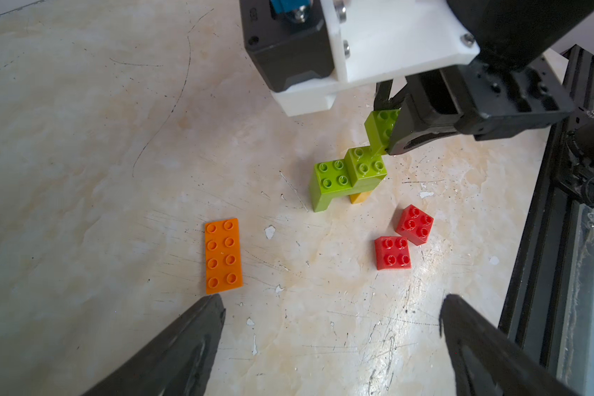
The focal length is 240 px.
The lateral correction needed for the orange plate at <223, 256> is to the left.
The lateral correction needed for the giraffe at <347, 177> is to the right.
The camera is separated from the giraffe at <347, 177> by 23.5 centimetres.
Measured along the approach axis, the fingertips are short of the orange plate at <223, 256> by 11.1 centimetres.
